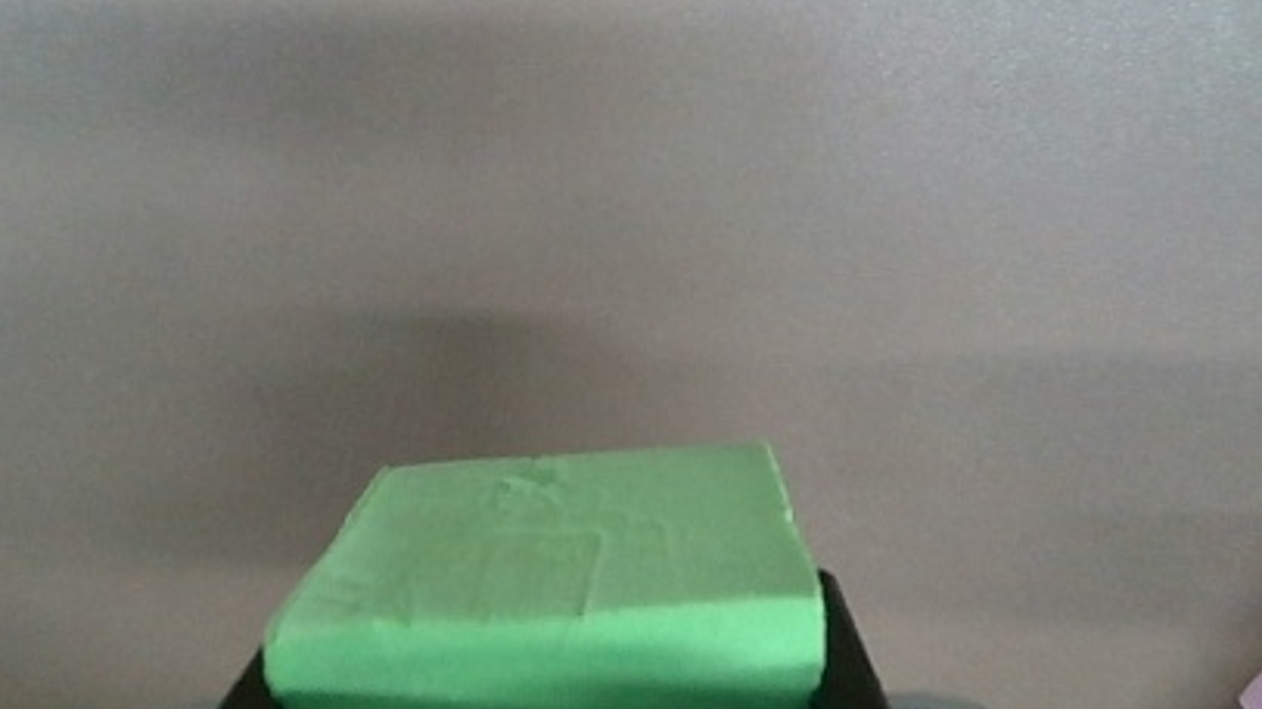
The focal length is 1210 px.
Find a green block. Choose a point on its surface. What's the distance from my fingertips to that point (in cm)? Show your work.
Where the fingertips would meet: pixel (571, 623), depth ≈ 16.4 cm
Green block: pixel (542, 670), depth ≈ 11.7 cm
Forward = object depth - fingertip depth = 11.7 - 16.4 = -4.7 cm
Right of the fingertips ≈ 0.0 cm
Down from the fingertips ≈ -1.2 cm
Straight-line distance = √(forward² + right² + down²) = √((-4.7)² + 0.0² + (-1.2)²) = 4.9 cm
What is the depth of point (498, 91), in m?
0.276
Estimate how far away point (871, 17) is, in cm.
26.9
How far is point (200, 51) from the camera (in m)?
0.278
